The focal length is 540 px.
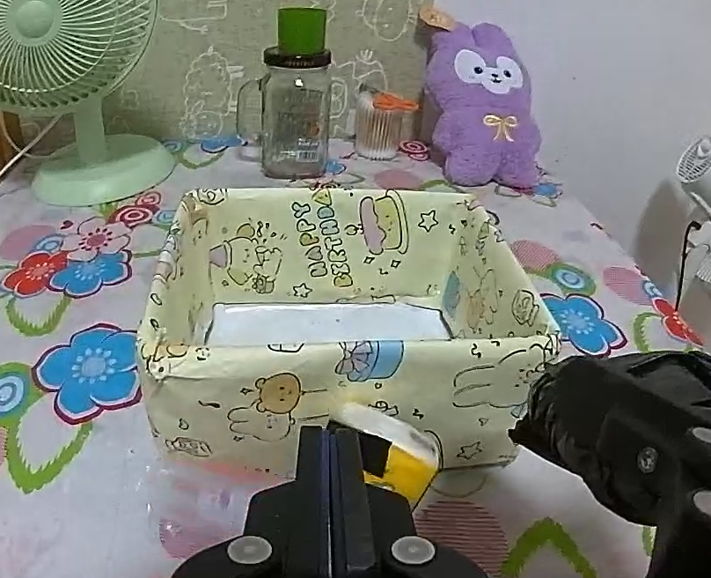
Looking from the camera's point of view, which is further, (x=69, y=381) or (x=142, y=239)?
(x=142, y=239)

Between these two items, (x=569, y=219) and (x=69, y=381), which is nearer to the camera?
(x=69, y=381)

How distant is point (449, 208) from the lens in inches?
14.17

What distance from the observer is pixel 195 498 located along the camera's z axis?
0.24 m

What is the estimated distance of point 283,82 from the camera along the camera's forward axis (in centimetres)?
53.2

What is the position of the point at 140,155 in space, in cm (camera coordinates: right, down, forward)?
(-24.5, -15.5, 57.5)

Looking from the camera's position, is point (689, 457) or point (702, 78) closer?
point (689, 457)

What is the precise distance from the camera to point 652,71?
718 mm

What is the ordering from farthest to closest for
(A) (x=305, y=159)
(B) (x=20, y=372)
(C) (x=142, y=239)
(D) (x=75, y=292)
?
(A) (x=305, y=159)
(C) (x=142, y=239)
(D) (x=75, y=292)
(B) (x=20, y=372)

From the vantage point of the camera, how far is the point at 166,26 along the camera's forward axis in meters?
0.59

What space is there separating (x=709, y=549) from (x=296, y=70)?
0.55 m

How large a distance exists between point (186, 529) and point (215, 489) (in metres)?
0.03

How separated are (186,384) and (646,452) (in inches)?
6.94

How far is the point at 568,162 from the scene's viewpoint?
2.604ft

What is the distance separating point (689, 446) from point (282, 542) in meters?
0.07

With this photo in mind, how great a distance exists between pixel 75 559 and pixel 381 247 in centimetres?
26.9

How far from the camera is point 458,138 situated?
60.5 cm

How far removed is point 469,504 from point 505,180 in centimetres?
44.1

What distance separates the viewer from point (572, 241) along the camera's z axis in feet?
1.75

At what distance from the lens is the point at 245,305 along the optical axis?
1.237 feet

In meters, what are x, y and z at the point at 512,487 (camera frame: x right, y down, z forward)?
(0.091, 0.112, 0.286)

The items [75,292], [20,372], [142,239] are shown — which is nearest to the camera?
[20,372]

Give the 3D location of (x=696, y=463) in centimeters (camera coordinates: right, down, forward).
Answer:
(5.8, 2.9, 7.5)
